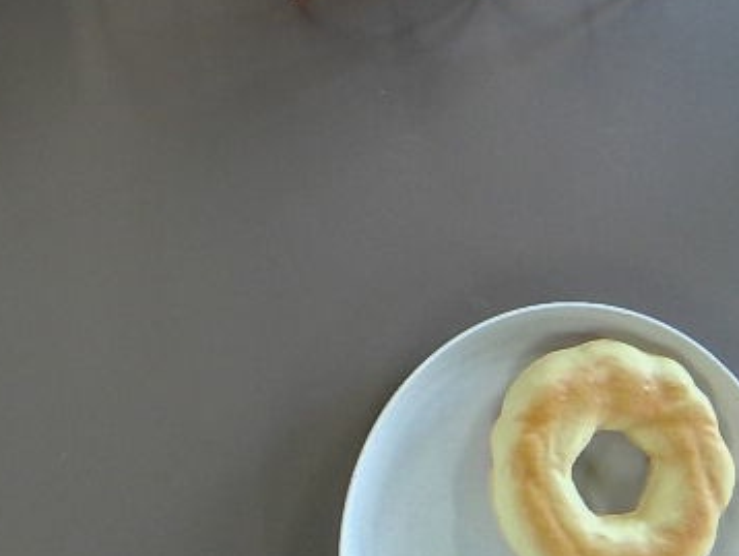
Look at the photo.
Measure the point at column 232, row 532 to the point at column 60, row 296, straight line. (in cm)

11.6 cm.

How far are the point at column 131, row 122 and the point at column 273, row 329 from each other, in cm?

10.3 cm.

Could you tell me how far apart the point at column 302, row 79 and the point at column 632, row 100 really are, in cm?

15.4 cm.

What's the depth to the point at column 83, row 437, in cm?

37.1 cm.

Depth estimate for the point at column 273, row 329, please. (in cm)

39.6 cm.

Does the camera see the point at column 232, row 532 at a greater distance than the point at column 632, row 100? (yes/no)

No.

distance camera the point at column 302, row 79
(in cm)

40.6 cm.

